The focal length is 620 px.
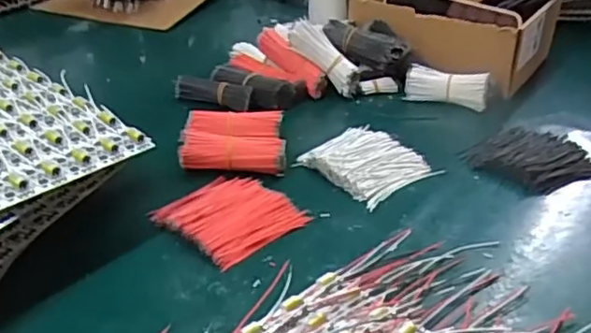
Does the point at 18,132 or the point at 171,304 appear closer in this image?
the point at 171,304

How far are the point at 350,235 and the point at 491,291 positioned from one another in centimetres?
11.4

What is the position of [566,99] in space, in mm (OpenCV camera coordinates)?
(305, -75, 696)

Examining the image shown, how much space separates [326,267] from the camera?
44.5 centimetres

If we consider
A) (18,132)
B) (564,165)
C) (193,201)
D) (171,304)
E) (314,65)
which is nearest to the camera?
(171,304)

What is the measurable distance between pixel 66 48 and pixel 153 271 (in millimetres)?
630

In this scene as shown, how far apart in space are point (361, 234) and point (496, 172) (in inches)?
5.97

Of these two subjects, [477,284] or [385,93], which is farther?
[385,93]

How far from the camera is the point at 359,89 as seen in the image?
70.7 centimetres

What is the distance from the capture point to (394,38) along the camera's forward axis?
692mm

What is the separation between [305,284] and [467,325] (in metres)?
0.110

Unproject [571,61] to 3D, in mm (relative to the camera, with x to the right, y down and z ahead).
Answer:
(347, -132, 777)

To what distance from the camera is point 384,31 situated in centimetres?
70.1

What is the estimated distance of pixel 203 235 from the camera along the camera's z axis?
0.457m

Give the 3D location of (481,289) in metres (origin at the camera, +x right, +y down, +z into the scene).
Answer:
(0.127, 0.084, 0.422)

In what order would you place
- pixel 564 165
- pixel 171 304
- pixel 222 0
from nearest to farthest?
1. pixel 171 304
2. pixel 564 165
3. pixel 222 0

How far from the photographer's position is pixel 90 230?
0.477 metres

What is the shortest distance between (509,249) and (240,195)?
0.212 m

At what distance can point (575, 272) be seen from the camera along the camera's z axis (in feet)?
1.448

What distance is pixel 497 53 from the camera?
65.4 centimetres

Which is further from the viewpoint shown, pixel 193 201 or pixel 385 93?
pixel 385 93

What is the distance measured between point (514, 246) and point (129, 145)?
29.5 cm

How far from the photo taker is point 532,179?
1.753 ft
